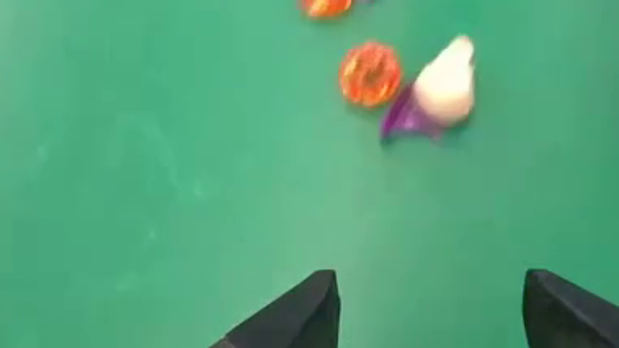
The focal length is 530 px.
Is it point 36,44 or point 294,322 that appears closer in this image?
point 294,322

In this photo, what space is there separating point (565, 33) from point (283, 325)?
0.591ft

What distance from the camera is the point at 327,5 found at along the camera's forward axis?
22.6cm

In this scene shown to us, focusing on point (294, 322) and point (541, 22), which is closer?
point (294, 322)

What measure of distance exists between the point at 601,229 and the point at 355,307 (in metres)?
0.084

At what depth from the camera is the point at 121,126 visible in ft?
0.687

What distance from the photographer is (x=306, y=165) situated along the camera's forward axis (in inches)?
7.43

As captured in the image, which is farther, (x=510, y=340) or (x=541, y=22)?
(x=541, y=22)

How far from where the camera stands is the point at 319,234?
175 millimetres

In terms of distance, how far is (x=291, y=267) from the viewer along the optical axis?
0.170m

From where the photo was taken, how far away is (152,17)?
0.237 metres

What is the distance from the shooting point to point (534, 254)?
160mm

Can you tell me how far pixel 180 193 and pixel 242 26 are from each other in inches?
3.09

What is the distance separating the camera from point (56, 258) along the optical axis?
185 mm

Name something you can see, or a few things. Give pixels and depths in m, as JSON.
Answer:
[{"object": "Halloween decoration", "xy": [407, 116], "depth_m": 0.193}]

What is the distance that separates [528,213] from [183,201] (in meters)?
0.117

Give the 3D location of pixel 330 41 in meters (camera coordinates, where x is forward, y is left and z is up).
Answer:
(0.217, -0.009, 0.053)

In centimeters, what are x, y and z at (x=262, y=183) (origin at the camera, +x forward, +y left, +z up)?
(18.8, 1.6, -0.4)
